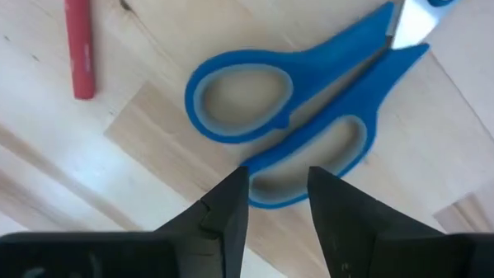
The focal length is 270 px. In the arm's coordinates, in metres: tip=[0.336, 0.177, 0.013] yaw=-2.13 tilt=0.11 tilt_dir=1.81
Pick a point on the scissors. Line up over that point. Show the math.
Scissors: at (321, 115)
Where the gripper would land: (279, 154)
Gap right in the image ≈ 0.017 m
Gap up in the image ≈ 0.019 m
Image right, in the arm's axes = (cos(yaw), sin(yaw)) = (cos(-2.13), sin(-2.13)) = (-0.531, -0.848)
Image up, in the arm's axes = (-sin(yaw), cos(yaw)) = (0.848, -0.531)
Move = gap right * image right + gap up * image up = 0.017 * (-0.531, -0.848) + 0.019 * (0.848, -0.531) = (0.007, -0.025) m
Goal = tip + move = (0.336, 0.177) + (0.007, -0.025) = (0.343, 0.152) m
Length of the move = sqrt(0.007^2 + (-0.025)^2) = 0.026 m
Lined up before the move (within 0.02 m)? 0.026 >= 0.02, so no
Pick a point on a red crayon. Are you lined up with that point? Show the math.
Red crayon: at (78, 37)
Where the gripper would land: (279, 154)
Gap right in the image ≈ -0.084 m
Gap up in the image ≈ 0.051 m
Image right, in the arm's axes = (cos(yaw), sin(yaw)) = (cos(-2.13), sin(-2.13)) = (-0.531, -0.848)
Image up, in the arm's axes = (-sin(yaw), cos(yaw)) = (0.848, -0.531)
Move = gap right * image right + gap up * image up = -0.084 * (-0.531, -0.848) + 0.051 * (0.848, -0.531) = (0.088, 0.044) m
Goal = tip + move = (0.336, 0.177) + (0.088, 0.044) = (0.424, 0.221) m
Length of the move = sqrt(0.088^2 + 0.044^2) = 0.098 m
Lined up (within 0.02 m)? 0.098 >= 0.02, so no
